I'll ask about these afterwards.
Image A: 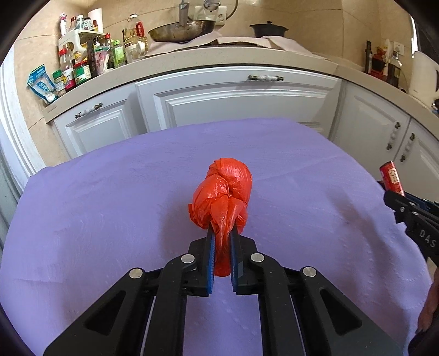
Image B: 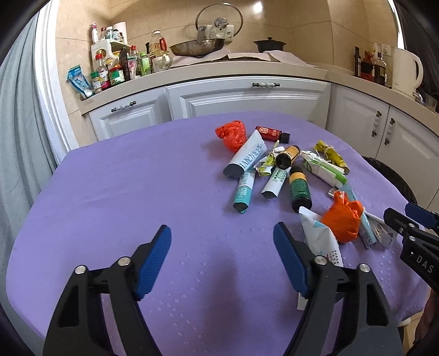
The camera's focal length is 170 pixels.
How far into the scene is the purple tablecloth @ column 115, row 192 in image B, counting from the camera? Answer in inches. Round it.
9 in, roughly.

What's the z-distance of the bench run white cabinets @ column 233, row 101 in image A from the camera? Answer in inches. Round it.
Maybe 19 in.

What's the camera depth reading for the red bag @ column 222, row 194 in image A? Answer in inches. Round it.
Roughly 5 in.

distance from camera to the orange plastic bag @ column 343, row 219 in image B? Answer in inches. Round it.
About 5 in from the camera.

